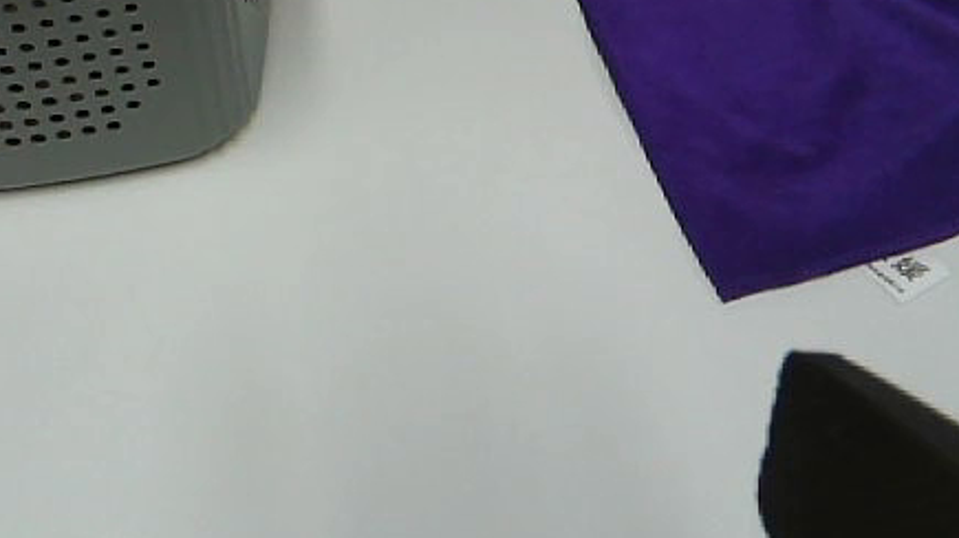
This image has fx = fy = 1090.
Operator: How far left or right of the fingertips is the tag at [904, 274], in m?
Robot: Right by 0.226m
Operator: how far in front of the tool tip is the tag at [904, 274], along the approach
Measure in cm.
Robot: 27.4cm
